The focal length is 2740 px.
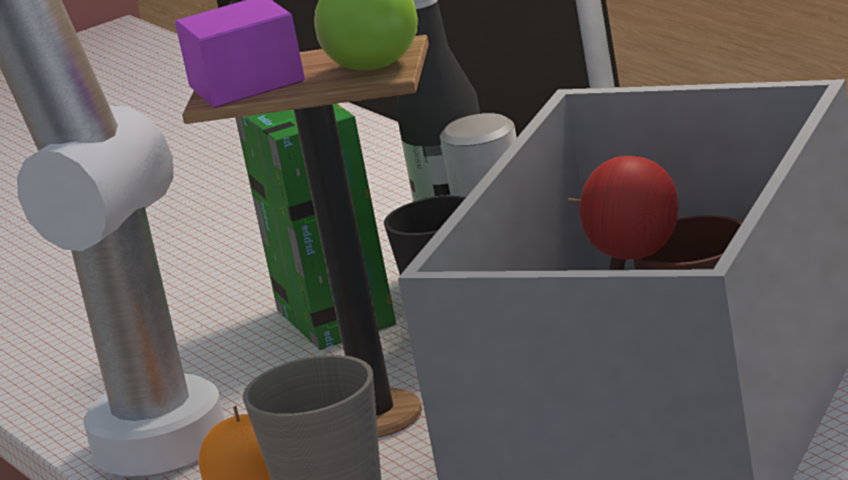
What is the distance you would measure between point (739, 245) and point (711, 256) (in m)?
0.254

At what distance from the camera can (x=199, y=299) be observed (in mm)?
2081

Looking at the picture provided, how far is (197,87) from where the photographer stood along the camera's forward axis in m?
1.735

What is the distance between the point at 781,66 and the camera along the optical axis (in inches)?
198.56

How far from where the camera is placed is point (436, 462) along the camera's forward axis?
166.0 centimetres

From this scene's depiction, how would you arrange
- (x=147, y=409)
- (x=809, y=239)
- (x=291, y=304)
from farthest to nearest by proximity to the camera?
1. (x=291, y=304)
2. (x=147, y=409)
3. (x=809, y=239)

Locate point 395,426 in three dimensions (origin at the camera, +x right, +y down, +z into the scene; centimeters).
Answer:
(-1.9, 12.3, 180.9)

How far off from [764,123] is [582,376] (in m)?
0.297

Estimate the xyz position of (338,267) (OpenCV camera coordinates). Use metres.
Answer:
(-0.056, 0.018, 1.782)

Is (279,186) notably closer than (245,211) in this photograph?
Yes

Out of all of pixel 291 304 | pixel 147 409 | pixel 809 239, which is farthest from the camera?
pixel 291 304

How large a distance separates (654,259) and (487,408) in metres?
0.236

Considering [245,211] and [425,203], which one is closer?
[425,203]

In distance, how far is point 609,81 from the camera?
312.3 centimetres

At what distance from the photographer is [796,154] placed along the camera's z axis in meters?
1.682

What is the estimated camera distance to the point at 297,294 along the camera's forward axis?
6.443 ft

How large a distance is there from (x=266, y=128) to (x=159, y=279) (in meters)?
0.168

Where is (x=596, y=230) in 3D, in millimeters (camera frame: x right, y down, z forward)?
(110, -6, 1742)

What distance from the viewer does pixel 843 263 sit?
1776 mm

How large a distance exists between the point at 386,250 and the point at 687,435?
0.558 metres

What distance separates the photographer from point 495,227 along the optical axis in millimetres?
1734

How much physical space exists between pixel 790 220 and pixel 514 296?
0.622ft
